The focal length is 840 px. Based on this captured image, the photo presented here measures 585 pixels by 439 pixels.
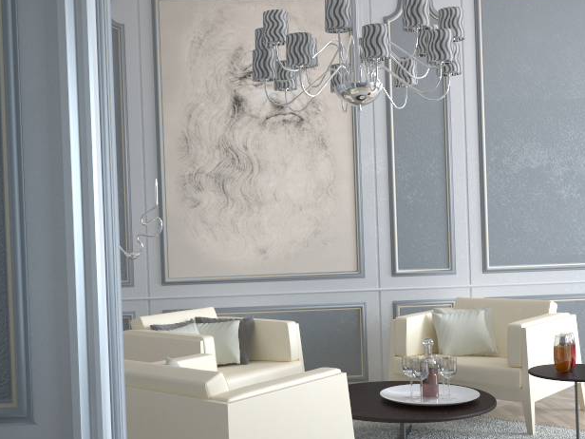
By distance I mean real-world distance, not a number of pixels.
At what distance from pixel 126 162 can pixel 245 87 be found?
888 millimetres

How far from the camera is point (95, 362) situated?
5.49 ft

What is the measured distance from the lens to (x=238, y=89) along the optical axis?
5.34 m

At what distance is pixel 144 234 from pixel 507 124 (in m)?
2.44

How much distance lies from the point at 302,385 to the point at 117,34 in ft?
10.1

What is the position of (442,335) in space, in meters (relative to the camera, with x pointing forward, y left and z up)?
(4.84, -0.84, -0.66)

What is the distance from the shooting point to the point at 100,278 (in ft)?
5.52

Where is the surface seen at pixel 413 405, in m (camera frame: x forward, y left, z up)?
(3.98, -0.56, -0.87)

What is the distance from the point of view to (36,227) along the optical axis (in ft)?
5.42

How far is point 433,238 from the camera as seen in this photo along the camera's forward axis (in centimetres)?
547

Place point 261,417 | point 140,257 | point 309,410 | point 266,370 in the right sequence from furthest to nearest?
point 140,257, point 266,370, point 309,410, point 261,417

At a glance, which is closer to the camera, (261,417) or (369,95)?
(261,417)

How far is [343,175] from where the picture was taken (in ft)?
17.7

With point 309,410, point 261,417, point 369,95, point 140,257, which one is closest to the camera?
point 261,417

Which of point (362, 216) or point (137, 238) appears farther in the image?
point (362, 216)

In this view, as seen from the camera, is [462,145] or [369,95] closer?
[369,95]

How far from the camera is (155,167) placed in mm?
5278

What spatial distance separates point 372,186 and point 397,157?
0.25 meters

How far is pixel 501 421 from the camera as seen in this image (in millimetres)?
4569

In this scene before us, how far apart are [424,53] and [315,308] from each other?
6.06ft

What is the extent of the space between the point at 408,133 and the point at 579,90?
3.75 ft

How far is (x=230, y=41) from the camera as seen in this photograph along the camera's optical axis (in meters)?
5.33

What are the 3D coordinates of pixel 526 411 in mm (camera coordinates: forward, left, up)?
(4303, -1169, -965)
